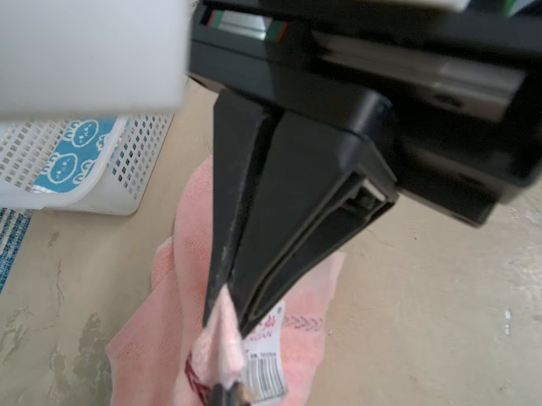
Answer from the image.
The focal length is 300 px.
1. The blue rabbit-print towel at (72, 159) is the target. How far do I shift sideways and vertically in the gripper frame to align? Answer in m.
left 0.226 m, down 0.066 m
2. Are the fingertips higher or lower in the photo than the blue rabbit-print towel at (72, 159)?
lower
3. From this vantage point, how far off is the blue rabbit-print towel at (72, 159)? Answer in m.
approximately 0.443 m
